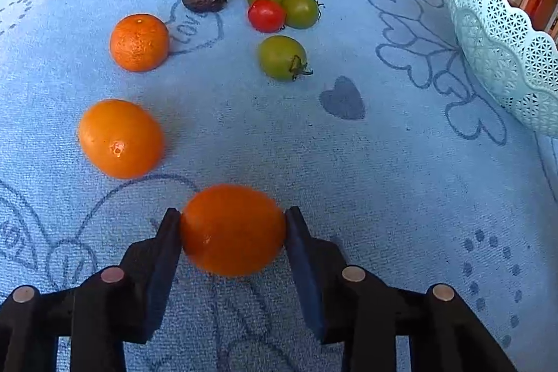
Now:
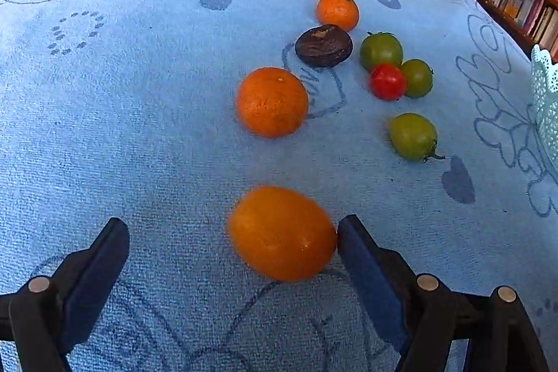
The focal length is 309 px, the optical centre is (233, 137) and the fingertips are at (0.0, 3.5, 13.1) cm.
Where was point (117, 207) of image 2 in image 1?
[17, 137]
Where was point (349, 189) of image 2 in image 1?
[207, 107]
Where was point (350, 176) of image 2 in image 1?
[211, 96]
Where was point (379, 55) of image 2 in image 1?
out of view
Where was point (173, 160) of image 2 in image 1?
[61, 98]
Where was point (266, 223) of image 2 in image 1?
[98, 127]
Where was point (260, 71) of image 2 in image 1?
[126, 18]
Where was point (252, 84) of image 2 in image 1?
[117, 28]
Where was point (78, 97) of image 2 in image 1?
[4, 64]
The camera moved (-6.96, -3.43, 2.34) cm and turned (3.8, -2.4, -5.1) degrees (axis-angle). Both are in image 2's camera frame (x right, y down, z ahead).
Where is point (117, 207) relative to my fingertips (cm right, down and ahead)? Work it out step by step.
Same point in image 1: (17, 137)
Lens distortion: too large to triangulate
Estimated depth ≈ 13.7 cm
Right of the camera ≈ -5.5 cm
Down from the camera ≈ 3.4 cm
Offset = (right, down, depth) - fingertips = (-5.5, 3.4, 13.7) - (0.0, 3.5, 13.1) = (-5.5, -0.1, 0.6) cm
Between the fingers? no
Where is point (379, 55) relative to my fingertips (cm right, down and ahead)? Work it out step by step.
Same point in image 1: out of view, so can't triangulate
Estimated depth ≈ 20.6 cm
Right of the camera ≈ 10.9 cm
Down from the camera ≈ -6.1 cm
Offset = (right, down, depth) - fingertips = (10.9, -6.1, 20.6) - (0.0, 3.5, 13.1) = (10.9, -9.6, 7.5) cm
Between the fingers? no
